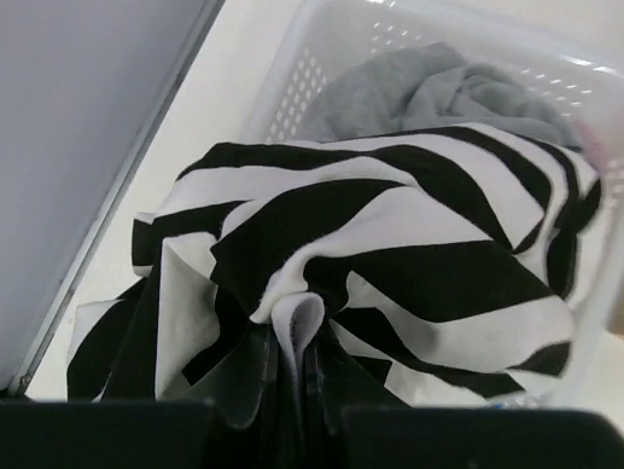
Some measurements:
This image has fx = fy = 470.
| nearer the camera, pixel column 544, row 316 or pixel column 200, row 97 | Pixel column 544, row 316 |
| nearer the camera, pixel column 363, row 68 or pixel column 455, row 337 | Pixel column 455, row 337 |
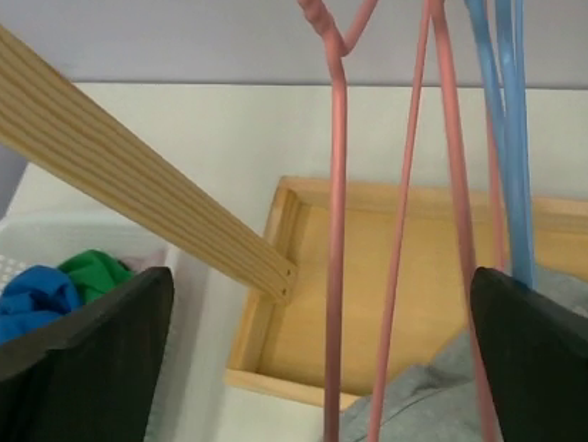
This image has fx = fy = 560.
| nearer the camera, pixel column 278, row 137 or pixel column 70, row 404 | Pixel column 70, row 404 |
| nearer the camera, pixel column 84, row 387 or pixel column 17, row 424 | Pixel column 17, row 424 |
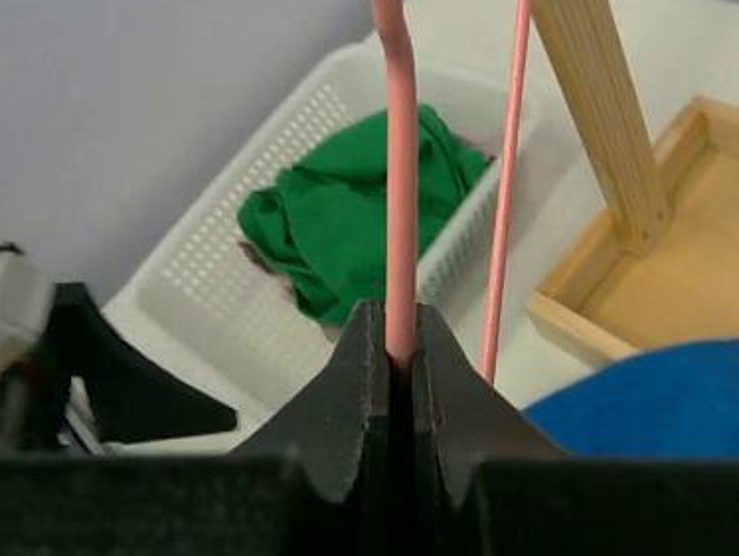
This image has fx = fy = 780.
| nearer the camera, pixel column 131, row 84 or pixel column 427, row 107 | Pixel column 427, row 107 |
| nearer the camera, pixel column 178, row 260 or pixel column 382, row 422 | Pixel column 382, row 422 |
